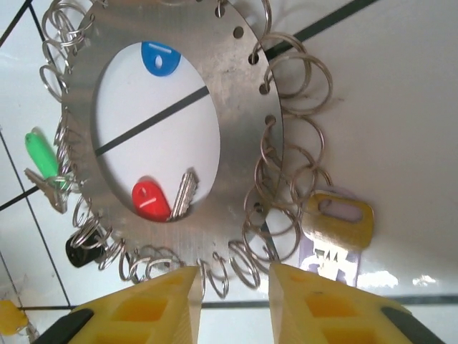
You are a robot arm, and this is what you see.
In the picture, would the yellow key seen at x=338, y=218 be moved right or left to get to the blue key seen at x=159, y=57? Return JSON. -> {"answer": "left"}
Should the gripper be moved down or up in the picture so that it moves toward the blue key seen at x=159, y=57? Return JSON. -> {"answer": "up"}
